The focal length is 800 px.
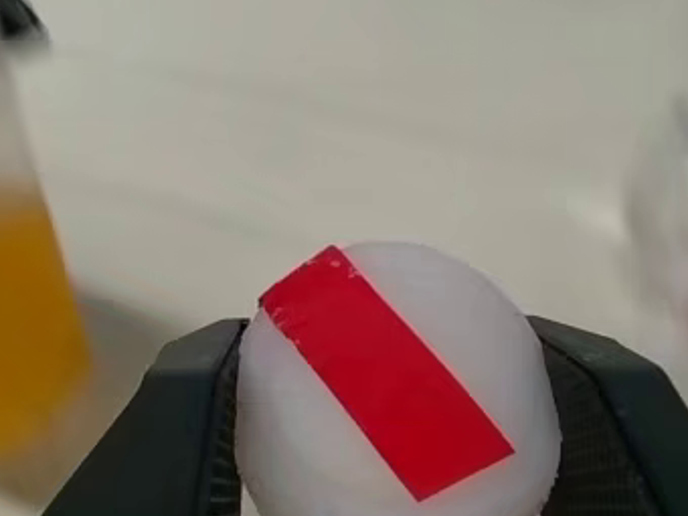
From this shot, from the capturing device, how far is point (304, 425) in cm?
7.7

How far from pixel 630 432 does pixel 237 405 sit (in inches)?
1.52

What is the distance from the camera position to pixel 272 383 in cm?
8.1

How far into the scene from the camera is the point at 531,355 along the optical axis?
0.083 metres

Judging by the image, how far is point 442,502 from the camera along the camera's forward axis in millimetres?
73

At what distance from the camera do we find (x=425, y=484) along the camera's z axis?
0.240ft

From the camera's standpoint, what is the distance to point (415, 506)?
7.3 centimetres

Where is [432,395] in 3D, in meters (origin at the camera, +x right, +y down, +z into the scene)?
(0.008, 0.013, 0.075)

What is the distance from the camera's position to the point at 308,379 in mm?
79

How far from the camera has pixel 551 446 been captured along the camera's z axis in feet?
0.259

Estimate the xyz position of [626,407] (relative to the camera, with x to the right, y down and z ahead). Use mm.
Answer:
(25, 14, 73)

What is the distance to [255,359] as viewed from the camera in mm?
84

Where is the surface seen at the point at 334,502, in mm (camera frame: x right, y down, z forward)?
(-1, 23, 75)
